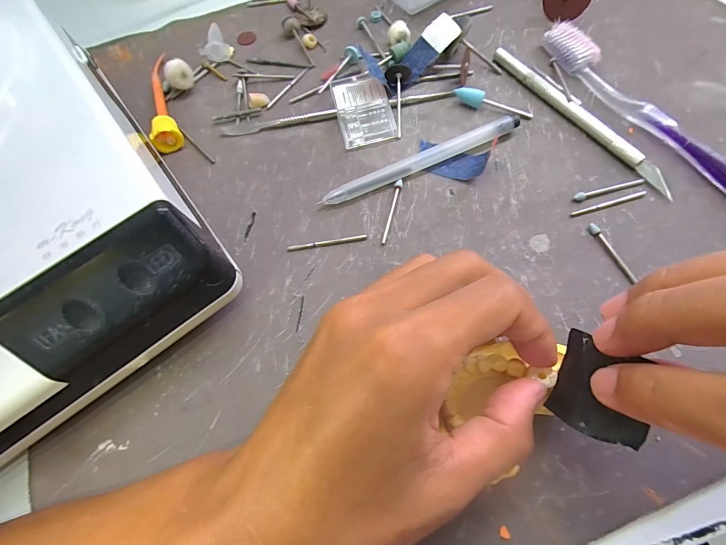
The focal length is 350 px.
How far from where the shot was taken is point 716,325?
0.086 meters

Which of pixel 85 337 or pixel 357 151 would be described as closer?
pixel 85 337

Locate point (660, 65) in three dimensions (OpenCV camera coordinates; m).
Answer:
(0.196, -0.136, 0.231)

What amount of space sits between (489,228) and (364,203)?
7.2 cm

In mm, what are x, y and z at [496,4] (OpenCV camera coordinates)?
(99, -198, 260)

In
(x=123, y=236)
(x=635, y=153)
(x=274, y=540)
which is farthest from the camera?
(x=635, y=153)

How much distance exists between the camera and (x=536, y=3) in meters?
0.257

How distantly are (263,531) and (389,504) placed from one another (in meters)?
0.038

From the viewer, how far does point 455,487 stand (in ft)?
0.372

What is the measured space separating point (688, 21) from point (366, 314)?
31.9 centimetres

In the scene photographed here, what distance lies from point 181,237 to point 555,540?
7.57 inches

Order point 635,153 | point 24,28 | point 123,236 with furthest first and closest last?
point 635,153
point 24,28
point 123,236

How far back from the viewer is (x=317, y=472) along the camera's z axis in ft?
0.328

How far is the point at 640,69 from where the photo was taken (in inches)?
9.11

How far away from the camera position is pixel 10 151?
0.502ft

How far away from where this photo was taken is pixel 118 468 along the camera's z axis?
0.161 metres

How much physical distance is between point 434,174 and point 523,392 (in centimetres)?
13.0

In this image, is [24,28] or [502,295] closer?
[502,295]

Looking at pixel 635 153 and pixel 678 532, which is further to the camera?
pixel 635 153

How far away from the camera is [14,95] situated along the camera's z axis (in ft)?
0.516

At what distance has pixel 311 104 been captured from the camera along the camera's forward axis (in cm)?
23.4

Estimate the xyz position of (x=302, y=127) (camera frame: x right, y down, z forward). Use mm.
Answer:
(-39, -93, 227)

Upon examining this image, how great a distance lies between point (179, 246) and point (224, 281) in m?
0.025
